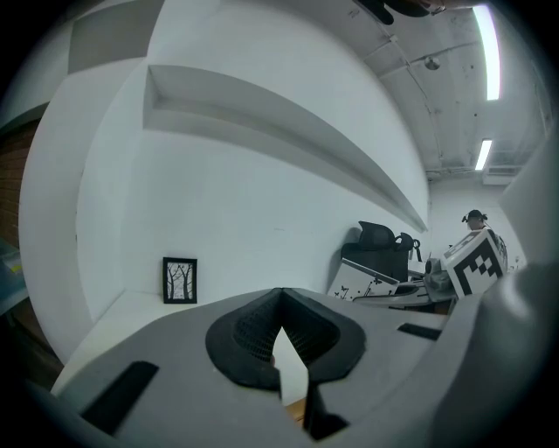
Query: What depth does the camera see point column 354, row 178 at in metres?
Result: roughly 0.773 metres
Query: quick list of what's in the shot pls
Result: black gripper fingers, framed tree picture, white walls, black chair, fiducial marker, ceiling lights, person in a cap
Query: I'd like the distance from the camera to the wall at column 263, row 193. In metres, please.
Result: roughly 0.494 metres
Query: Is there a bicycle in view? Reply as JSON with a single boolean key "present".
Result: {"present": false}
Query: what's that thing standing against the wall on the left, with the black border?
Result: a framed picture of bare trees
